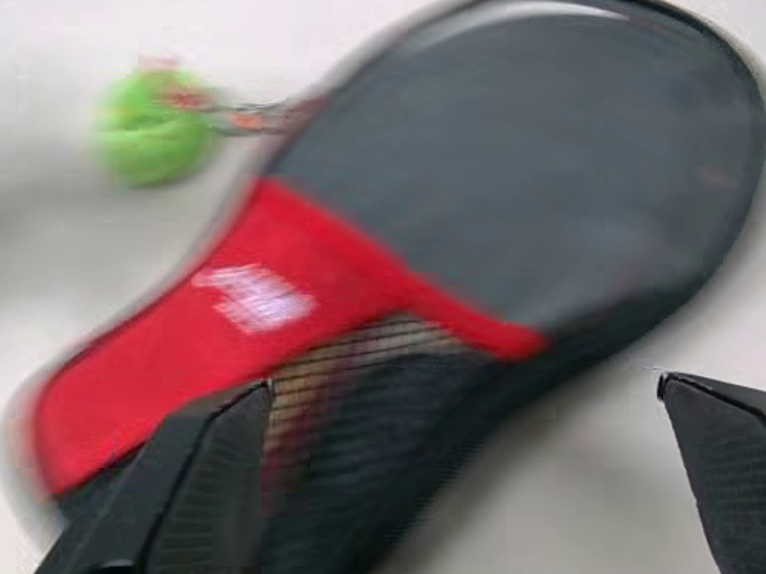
Operator: Width across the fuzzy green toy, please.
Robot: 0.047 m.
